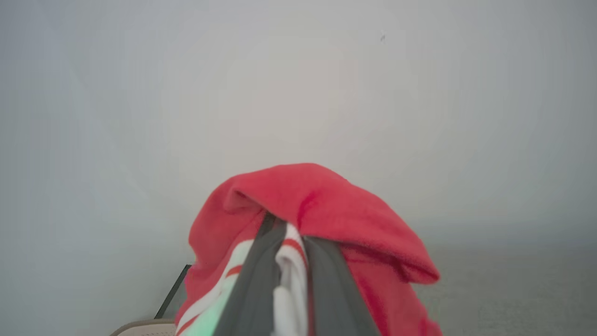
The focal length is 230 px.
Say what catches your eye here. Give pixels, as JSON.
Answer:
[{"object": "garment", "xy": [327, 205]}]

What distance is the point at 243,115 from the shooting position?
45.5 centimetres

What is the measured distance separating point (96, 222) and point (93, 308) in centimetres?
19.6

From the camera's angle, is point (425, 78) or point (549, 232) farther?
point (549, 232)

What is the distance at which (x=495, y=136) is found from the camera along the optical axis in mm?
368

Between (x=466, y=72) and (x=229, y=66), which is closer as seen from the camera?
(x=466, y=72)

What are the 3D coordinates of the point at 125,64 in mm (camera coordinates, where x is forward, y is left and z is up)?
(457, 349, 197)

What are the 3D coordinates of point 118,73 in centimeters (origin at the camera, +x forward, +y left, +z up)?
(46.7, 37.2, 18.4)

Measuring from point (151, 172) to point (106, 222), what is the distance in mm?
149

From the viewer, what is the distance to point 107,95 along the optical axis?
0.49m

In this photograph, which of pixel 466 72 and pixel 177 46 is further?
pixel 177 46

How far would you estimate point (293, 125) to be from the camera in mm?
440

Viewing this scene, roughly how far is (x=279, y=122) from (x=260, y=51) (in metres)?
0.13

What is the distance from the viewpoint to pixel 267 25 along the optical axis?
1.187 ft

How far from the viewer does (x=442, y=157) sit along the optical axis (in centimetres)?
40.6

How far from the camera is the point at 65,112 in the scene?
43.5 centimetres

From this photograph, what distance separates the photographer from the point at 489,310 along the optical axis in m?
0.33

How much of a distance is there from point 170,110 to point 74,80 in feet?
0.64
